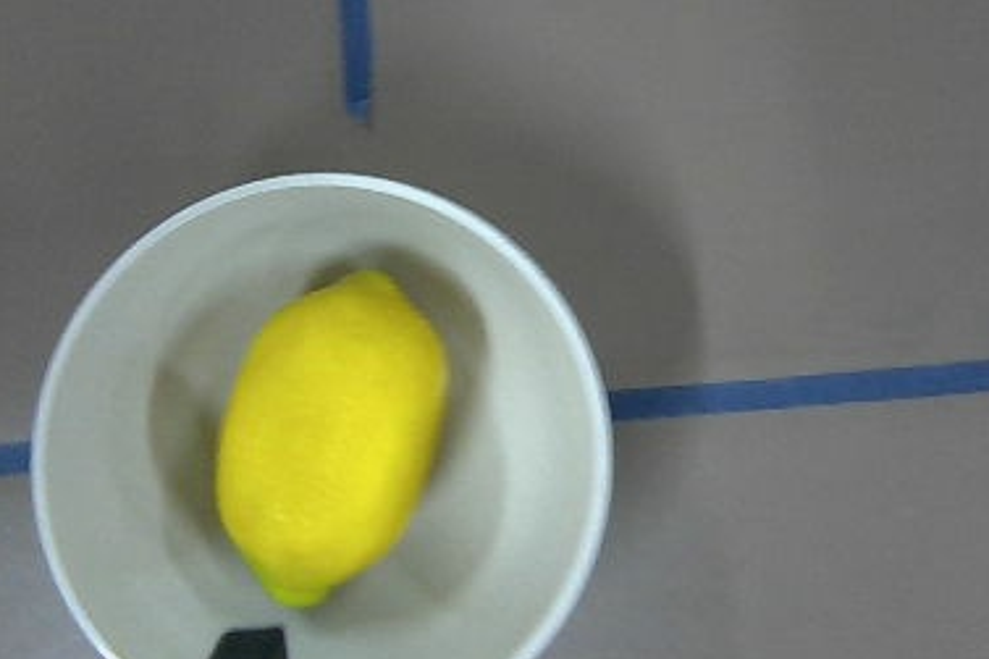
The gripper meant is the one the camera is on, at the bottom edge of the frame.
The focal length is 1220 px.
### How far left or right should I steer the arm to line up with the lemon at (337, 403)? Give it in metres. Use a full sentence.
To line the gripper up with the lemon at (337, 403), it needs to move 0.076 m left.

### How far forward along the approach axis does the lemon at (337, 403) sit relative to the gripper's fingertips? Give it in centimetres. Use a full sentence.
The gripper's remaining advance to be level with the lemon at (337, 403) is 17.7 cm.

